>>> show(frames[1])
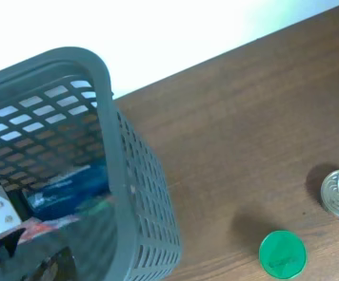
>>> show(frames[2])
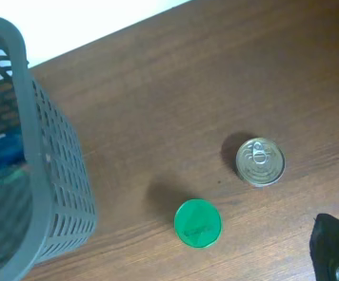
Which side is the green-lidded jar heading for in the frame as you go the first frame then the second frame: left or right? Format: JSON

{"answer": "left"}

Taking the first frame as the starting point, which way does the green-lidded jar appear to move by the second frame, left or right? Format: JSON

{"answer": "left"}

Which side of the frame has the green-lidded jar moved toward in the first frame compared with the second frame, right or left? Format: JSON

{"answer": "right"}

